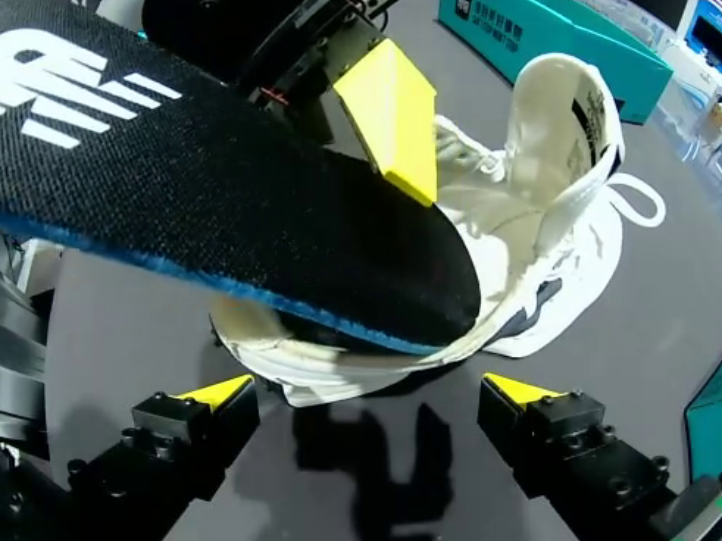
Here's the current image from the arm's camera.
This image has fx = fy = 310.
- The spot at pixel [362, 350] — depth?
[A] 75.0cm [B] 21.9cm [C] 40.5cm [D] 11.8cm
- [D]
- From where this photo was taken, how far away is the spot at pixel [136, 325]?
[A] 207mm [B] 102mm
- [A]
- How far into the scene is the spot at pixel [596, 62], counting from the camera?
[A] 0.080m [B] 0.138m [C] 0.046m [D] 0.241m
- [D]
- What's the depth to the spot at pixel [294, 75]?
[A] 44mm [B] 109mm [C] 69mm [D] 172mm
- [B]
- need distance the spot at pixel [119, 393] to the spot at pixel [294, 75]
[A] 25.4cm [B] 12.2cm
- [A]
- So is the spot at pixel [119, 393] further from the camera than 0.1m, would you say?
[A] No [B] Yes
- [B]
